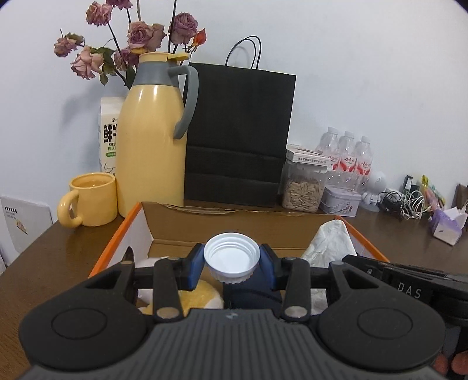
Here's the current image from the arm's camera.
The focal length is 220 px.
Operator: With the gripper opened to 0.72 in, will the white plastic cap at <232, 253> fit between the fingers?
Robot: Nope.
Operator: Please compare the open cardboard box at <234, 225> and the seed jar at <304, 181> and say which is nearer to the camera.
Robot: The open cardboard box.
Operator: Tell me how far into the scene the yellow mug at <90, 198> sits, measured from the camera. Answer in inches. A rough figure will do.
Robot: 13 in.
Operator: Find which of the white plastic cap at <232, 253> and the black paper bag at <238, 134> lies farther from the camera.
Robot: The black paper bag.
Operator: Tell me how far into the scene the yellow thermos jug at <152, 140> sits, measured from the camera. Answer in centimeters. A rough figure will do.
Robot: 34 cm.
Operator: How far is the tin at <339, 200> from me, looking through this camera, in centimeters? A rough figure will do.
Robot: 52 cm.
